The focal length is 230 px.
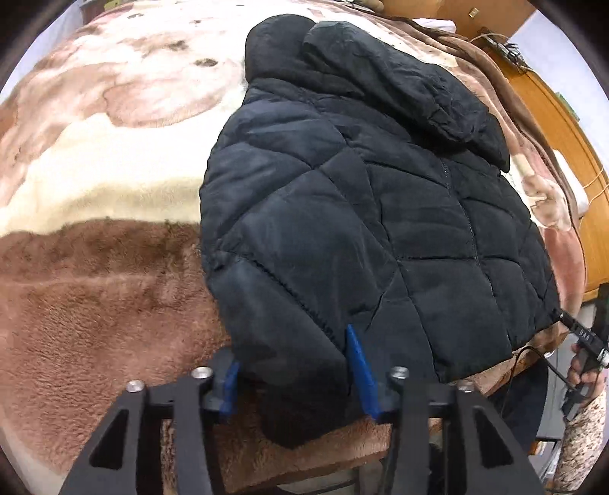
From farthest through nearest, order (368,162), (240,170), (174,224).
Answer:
(368,162)
(174,224)
(240,170)

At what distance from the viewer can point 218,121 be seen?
20.5 cm

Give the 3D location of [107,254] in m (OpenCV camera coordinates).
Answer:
(-0.155, -0.009, 0.140)

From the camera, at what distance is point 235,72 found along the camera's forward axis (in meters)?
0.24

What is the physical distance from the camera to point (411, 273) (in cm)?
15.9

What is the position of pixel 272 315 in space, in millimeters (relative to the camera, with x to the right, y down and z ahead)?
(-12, 21, 97)

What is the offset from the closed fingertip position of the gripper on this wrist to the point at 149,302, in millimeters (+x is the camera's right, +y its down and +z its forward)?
(-103, -10, 4)

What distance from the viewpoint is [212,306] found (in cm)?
13.3

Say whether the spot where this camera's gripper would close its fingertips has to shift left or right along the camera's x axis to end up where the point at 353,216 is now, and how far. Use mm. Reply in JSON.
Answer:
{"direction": "right", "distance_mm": 32}

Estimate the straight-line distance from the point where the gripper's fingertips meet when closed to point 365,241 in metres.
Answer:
0.06

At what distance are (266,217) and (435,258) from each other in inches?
5.48

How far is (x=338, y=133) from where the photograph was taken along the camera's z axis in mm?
175

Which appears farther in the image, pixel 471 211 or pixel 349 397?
pixel 471 211

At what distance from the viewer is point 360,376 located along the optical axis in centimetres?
8.3

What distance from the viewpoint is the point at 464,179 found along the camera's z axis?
230mm

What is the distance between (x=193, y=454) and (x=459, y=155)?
0.39 metres

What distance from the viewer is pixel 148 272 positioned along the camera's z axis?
5.81 inches

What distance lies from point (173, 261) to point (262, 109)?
14.5cm

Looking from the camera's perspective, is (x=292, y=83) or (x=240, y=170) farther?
(x=292, y=83)

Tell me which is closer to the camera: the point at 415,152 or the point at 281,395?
the point at 281,395

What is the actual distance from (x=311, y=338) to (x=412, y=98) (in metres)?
0.28

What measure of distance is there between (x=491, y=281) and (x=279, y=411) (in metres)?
0.22

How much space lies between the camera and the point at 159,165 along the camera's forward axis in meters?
0.17

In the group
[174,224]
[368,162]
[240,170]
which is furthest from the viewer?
[368,162]

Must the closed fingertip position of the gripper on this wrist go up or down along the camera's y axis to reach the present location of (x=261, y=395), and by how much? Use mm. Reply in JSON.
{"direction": "down", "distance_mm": 26}

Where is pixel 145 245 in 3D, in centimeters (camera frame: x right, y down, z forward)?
(-12.1, -1.6, 15.3)

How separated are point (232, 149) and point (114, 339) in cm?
15.2
